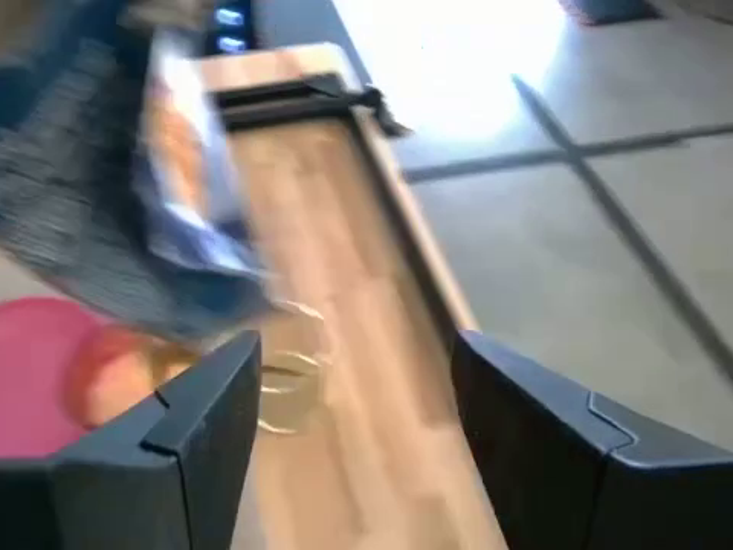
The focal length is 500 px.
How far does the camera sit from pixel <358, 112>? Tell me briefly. The estimated depth of pixel <358, 112> from the camera is 0.700 m.
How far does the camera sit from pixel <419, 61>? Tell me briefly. The estimated depth of pixel <419, 61> from the camera is 2.326 m.
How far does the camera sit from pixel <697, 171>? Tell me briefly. The estimated depth of pixel <697, 171> from the camera is 2.001 m.
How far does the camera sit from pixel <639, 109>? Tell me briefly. The estimated depth of pixel <639, 109> from the camera is 2.218 m.
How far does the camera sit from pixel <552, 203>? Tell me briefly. The estimated depth of pixel <552, 203> from the camera is 1.833 m.
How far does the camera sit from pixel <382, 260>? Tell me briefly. The estimated depth of pixel <382, 260> from the camera is 0.576 m.
